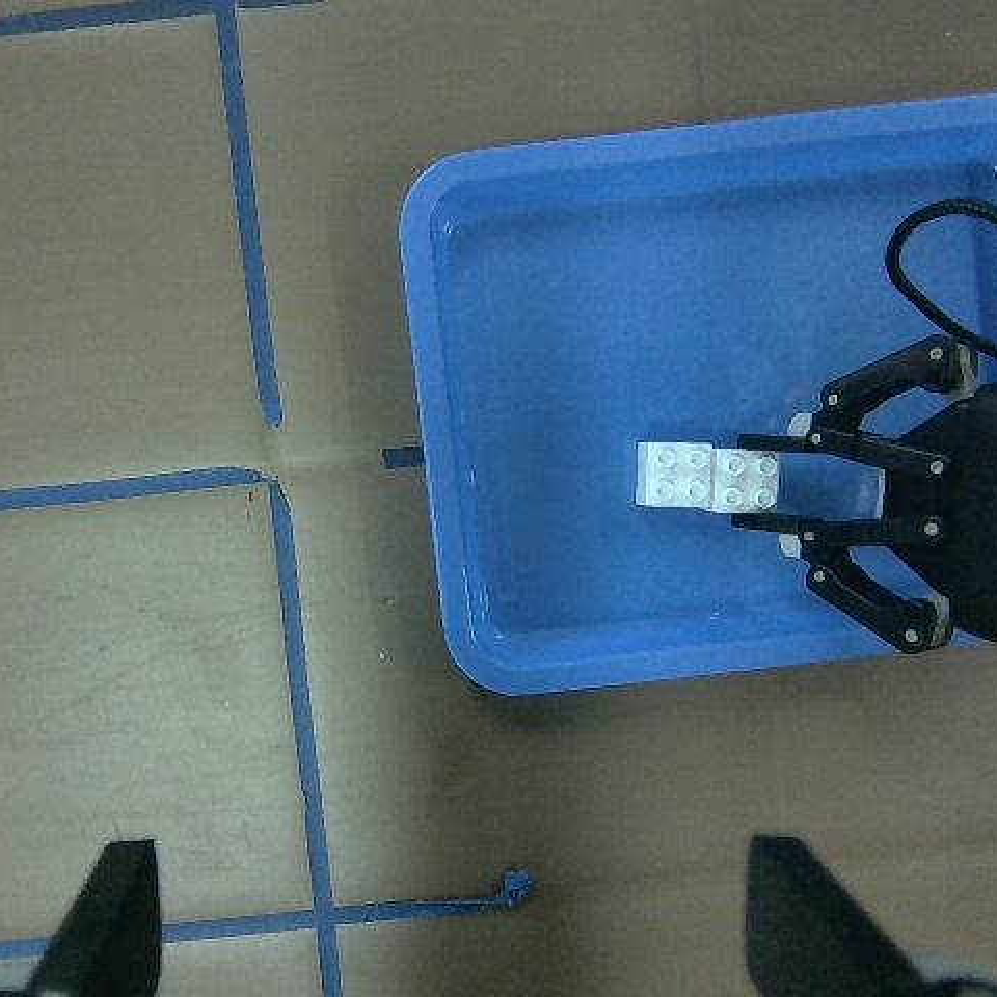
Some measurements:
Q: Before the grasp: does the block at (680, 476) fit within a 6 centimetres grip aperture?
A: Yes
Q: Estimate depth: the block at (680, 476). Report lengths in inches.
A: 18.9 inches, roughly.
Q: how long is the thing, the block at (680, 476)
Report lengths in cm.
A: About 6.9 centimetres.
